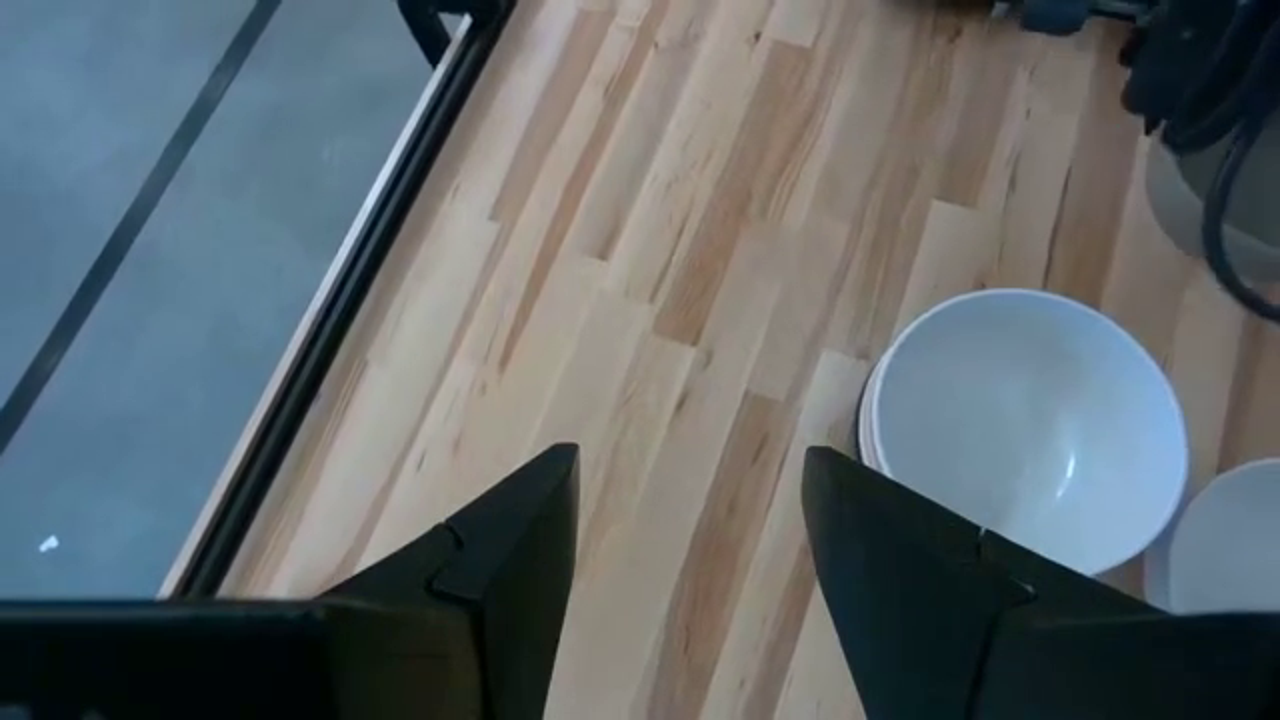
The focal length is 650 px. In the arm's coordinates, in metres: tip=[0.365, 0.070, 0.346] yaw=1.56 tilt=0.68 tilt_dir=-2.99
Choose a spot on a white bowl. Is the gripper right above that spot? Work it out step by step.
White bowl: pixel (1031, 429)
Spot straight below the gripper: (730, 554)
Gap right in the picture ~ 0.187 m
Gap up in the picture ~ 0.069 m
Picture right, in the arm's axes = (cos(yaw), sin(yaw)) = (cos(1.56), sin(1.56)) = (0.011, 1.000)
Picture up, in the arm's axes = (-sin(yaw), cos(yaw)) = (-1.000, 0.011)
Move = gap right * picture right + gap up * picture up = 0.187 * (0.011, 1.000) + 0.069 * (-1.000, 0.011) = (-0.067, 0.188) m
Target = tip + move = (0.365, 0.070) + (-0.067, 0.188) = (0.298, 0.258) m
Distance to move = sqrt((-0.067)**2 + 0.188**2) = 0.200 m
Lined up (within 0.02 m)? 0.200 >= 0.02, so no
